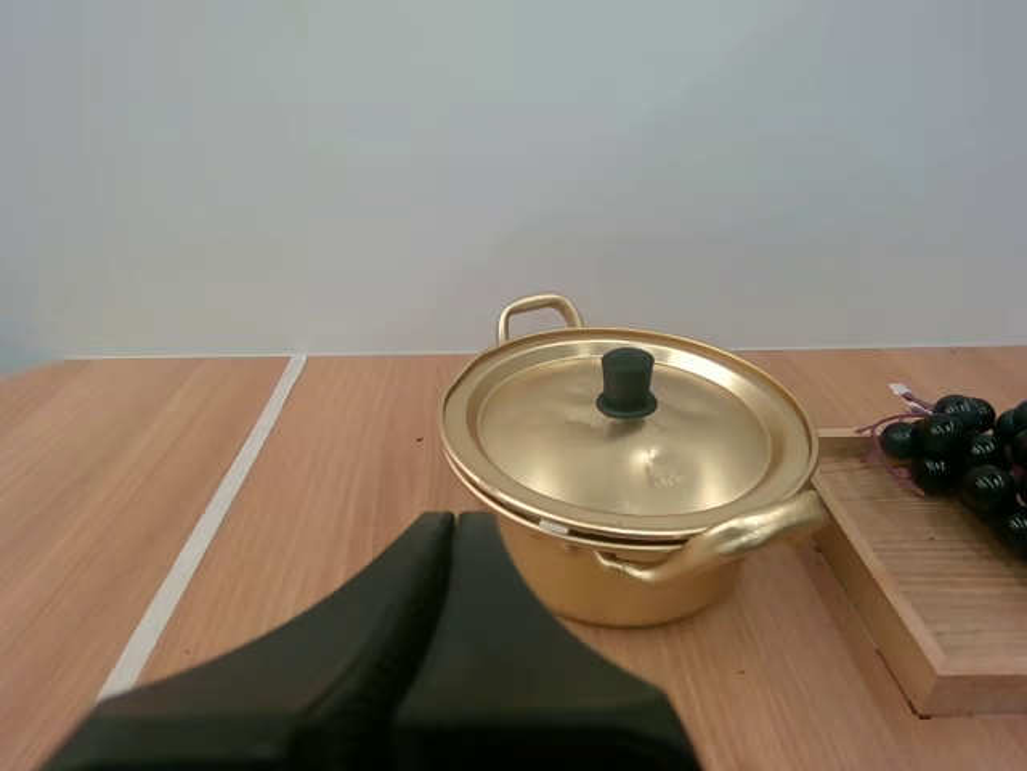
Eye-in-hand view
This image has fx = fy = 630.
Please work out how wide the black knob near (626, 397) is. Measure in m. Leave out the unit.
0.021

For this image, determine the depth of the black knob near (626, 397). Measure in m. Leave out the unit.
0.280

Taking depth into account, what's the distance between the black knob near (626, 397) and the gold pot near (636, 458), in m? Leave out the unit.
0.032

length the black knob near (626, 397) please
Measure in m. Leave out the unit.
0.032

